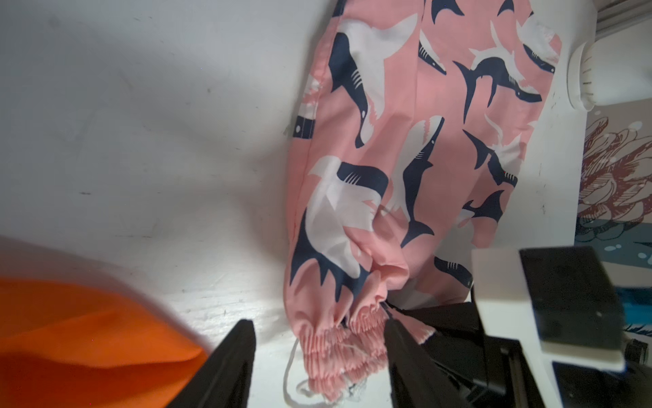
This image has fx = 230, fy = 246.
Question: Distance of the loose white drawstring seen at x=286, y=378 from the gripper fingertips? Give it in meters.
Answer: 0.106 m

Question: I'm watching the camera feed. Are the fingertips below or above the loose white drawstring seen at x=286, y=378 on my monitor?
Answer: Above

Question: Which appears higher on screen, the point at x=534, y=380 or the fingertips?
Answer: The fingertips

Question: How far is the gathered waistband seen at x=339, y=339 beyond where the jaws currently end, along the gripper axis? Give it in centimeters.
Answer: 2.8 cm

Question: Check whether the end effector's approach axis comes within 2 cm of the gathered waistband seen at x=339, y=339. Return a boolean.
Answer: False

